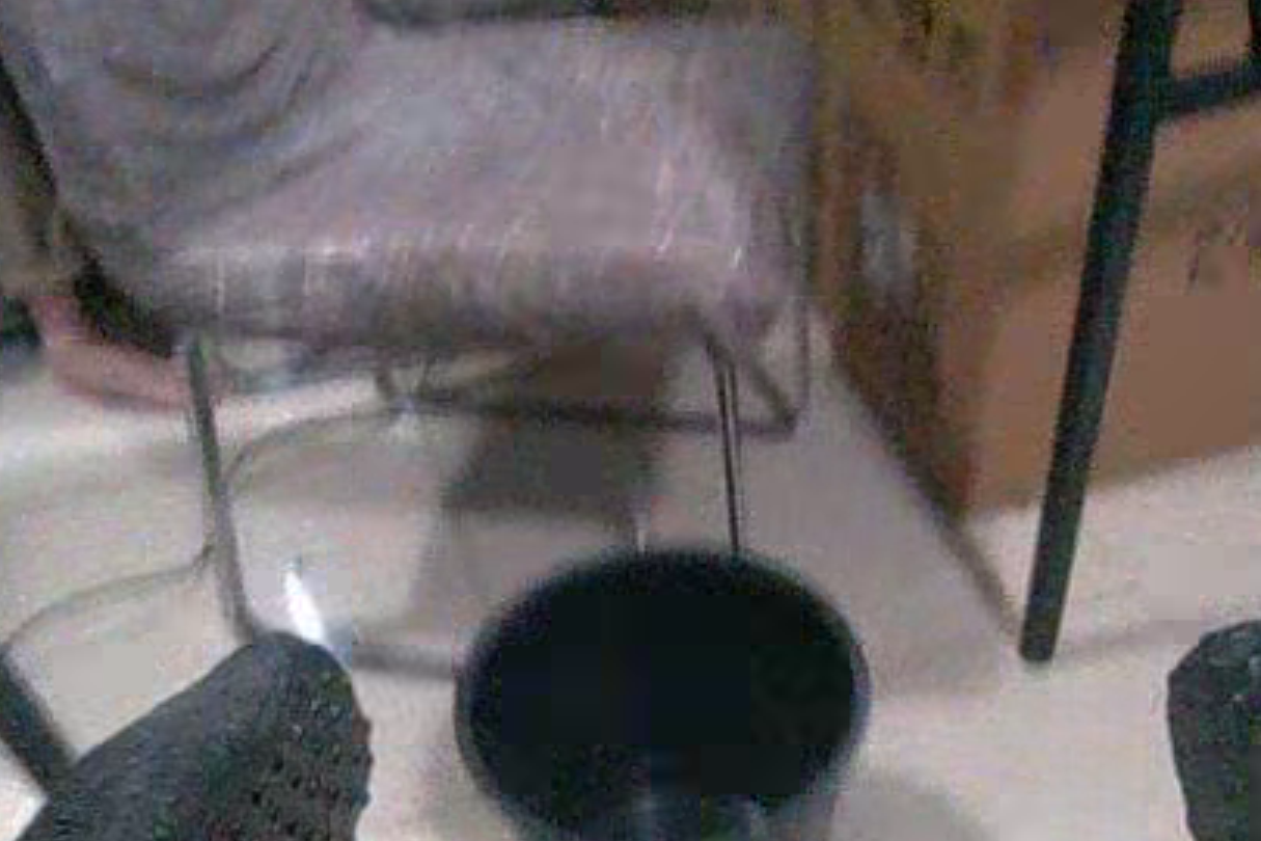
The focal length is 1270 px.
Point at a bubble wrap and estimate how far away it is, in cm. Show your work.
Pixel: (281, 166)
Edge pixels: (26, 99), (807, 99)
Apparent span = 807 − 26 = 781 px
Real span ≈ 49.6 cm
Distance from the camera = focal length × real span ÷ apparent span = 1270 × 49.6 ÷ 781 = 80.7 cm
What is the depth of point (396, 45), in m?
0.945
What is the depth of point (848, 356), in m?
1.253
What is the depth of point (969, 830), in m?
0.899
